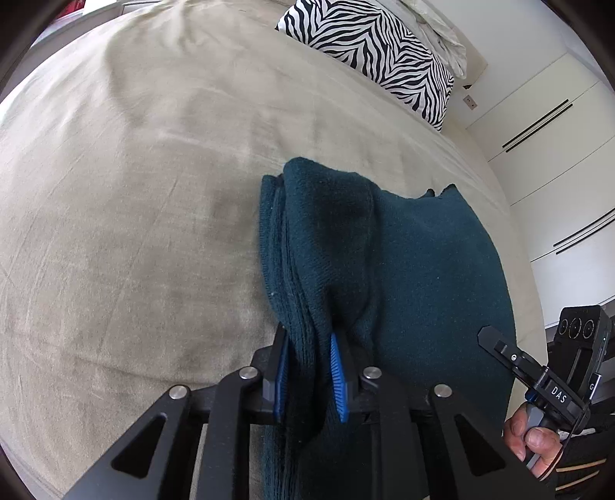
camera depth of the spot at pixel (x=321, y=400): 10.3 centimeters
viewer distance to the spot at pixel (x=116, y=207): 9.6 centimeters
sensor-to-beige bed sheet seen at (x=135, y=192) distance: 10.5 centimeters
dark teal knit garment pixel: (x=404, y=250)
